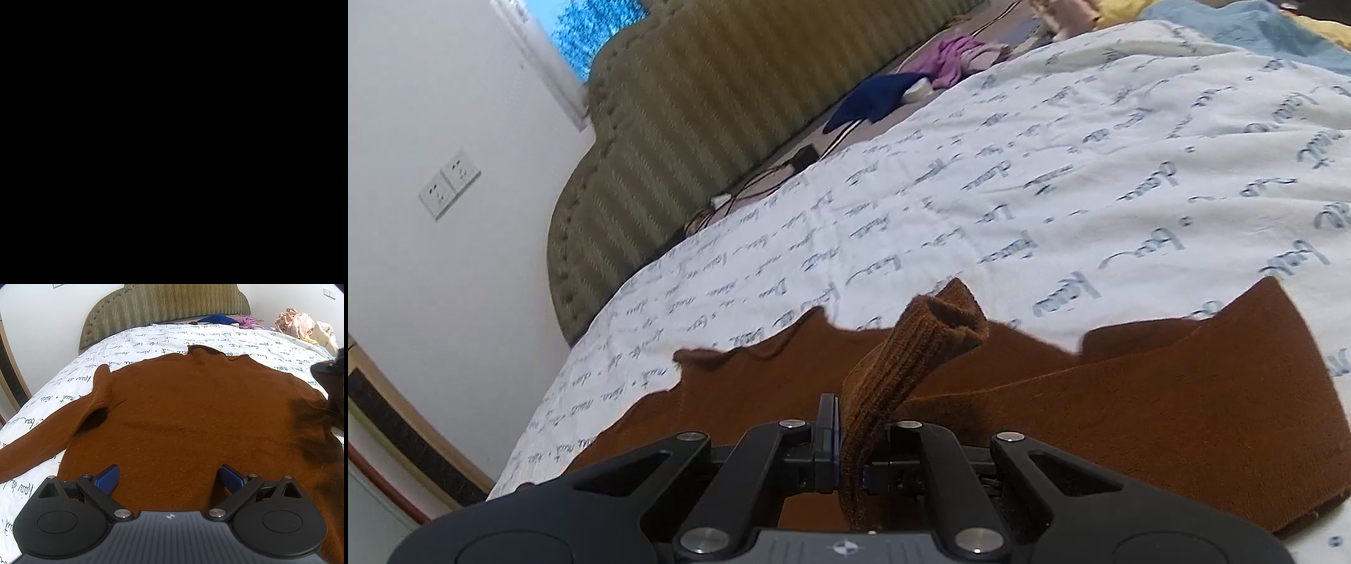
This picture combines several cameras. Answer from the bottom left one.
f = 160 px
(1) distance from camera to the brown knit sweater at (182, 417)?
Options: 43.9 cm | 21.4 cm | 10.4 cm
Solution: 21.4 cm
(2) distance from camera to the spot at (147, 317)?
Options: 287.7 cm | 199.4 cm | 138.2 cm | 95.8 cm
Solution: 95.8 cm
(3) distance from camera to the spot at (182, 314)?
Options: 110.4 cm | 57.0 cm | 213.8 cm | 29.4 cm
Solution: 110.4 cm
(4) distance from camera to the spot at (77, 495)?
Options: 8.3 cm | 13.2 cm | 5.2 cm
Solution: 8.3 cm
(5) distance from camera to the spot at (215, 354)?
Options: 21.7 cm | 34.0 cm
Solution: 34.0 cm
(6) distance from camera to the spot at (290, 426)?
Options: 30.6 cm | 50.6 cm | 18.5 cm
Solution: 18.5 cm
